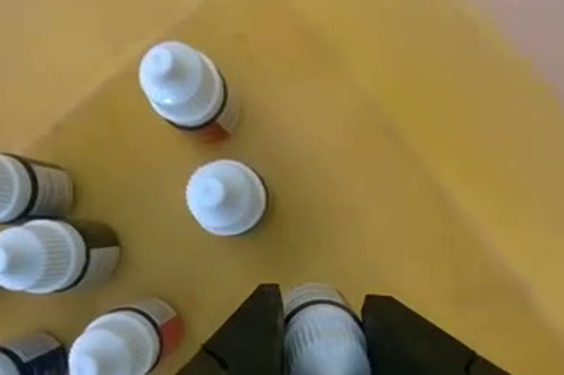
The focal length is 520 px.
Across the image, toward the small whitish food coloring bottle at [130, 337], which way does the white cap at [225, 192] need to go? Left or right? Left
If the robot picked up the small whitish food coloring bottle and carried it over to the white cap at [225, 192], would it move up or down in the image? Up
